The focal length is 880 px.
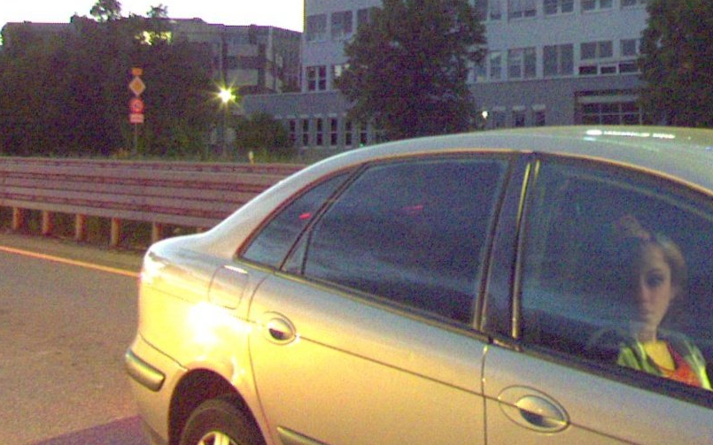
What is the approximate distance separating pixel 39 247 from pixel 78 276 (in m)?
3.40

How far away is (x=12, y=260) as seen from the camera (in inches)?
454

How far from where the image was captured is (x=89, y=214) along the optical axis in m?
12.6

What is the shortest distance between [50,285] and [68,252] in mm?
2986

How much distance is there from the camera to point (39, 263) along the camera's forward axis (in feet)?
36.9

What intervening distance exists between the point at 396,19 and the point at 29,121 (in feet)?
139

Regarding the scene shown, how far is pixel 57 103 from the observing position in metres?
65.6

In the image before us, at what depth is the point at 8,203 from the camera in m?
14.3

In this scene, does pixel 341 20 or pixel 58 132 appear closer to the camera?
pixel 341 20

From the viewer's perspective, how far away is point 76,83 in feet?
211

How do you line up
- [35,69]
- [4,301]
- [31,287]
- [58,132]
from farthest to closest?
[35,69] → [58,132] → [31,287] → [4,301]

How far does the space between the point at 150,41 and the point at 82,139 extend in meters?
14.8

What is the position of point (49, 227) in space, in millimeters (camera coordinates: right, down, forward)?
(-4495, 30, 14092)

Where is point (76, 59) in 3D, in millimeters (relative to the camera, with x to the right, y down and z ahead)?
(-19870, -11647, 66794)

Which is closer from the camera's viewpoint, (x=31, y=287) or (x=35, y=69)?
(x=31, y=287)

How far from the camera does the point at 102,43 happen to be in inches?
2567

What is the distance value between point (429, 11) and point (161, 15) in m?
21.8

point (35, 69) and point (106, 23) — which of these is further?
point (35, 69)

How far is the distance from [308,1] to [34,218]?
52.6 meters

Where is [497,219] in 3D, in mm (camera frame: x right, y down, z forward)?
(561, -9, 3460)

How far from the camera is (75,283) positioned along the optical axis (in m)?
9.54

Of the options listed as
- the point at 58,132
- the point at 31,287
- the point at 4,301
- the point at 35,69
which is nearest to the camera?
the point at 4,301

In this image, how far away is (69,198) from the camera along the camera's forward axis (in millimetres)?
12809
